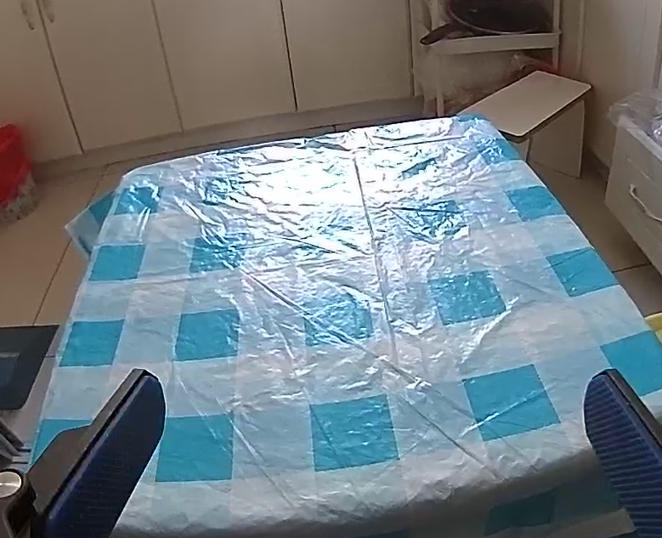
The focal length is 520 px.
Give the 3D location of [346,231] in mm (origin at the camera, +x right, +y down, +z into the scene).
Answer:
(15, -37, 517)

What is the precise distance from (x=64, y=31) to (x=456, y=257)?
142.7 centimetres

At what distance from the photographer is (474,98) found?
1.319 m

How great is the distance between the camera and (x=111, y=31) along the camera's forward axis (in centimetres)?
133.3

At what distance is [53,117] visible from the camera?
4.850ft

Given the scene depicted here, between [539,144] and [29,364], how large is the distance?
1.364m

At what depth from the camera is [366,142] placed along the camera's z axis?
64.4cm

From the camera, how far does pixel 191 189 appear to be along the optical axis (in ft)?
2.006

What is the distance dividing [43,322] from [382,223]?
946 millimetres

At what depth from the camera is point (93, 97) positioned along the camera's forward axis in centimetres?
146.1

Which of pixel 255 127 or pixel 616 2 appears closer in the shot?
pixel 616 2

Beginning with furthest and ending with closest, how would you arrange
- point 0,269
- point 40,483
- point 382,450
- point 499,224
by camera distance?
point 0,269 → point 499,224 → point 382,450 → point 40,483

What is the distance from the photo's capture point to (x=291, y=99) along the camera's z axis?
153.5cm

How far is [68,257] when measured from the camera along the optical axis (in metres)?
1.275

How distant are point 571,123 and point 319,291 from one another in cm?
101.6

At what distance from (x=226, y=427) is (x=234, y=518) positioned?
0.074m

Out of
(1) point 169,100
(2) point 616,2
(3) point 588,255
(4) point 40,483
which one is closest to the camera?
(4) point 40,483

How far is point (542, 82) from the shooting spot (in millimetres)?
1144

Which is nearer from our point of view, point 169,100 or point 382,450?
point 382,450

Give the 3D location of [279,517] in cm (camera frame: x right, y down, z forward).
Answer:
(-3.4, 15.4, 29.9)

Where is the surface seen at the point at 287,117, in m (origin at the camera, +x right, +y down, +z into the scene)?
(-0.138, -0.466, 1.574)

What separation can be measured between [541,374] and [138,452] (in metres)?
0.316

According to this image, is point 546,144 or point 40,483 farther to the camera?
point 546,144
